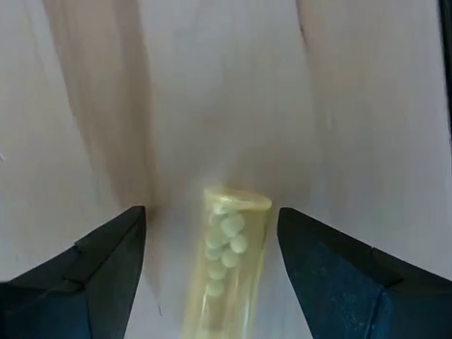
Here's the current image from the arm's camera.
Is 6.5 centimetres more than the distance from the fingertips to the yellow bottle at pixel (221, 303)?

yes

